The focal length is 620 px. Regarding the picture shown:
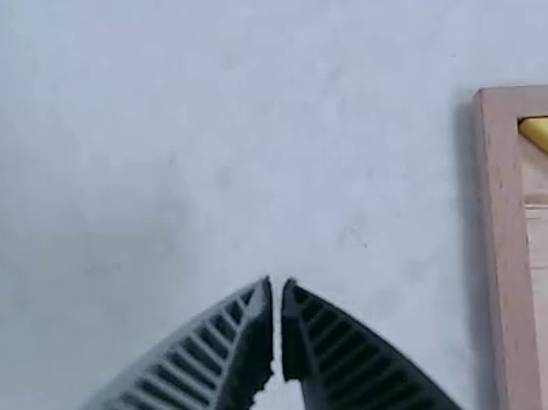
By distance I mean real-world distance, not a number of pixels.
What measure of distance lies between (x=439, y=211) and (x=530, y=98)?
4.1 cm

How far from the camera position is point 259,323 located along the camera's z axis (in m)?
0.12

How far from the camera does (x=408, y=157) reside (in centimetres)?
17.6

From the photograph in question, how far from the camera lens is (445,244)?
0.17 m

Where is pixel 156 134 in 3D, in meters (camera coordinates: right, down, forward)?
(-0.034, -0.021, 0.180)

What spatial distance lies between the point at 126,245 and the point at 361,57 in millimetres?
87

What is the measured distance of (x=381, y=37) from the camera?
0.18 meters

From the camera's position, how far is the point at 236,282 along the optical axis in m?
0.17

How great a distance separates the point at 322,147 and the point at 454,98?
0.04 m

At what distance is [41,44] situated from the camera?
0.18m

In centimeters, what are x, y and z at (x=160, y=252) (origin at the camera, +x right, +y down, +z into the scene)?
(-3.2, 1.3, 17.6)

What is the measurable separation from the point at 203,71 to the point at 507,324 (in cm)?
11.0

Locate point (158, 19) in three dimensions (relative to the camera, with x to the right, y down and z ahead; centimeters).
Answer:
(-3.4, -5.5, 18.3)

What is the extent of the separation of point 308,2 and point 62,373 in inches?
4.98

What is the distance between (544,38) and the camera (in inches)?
7.02

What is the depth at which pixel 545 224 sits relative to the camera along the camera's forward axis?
6.70 inches

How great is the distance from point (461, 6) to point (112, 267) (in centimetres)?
12.6

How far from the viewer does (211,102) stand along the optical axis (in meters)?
0.18
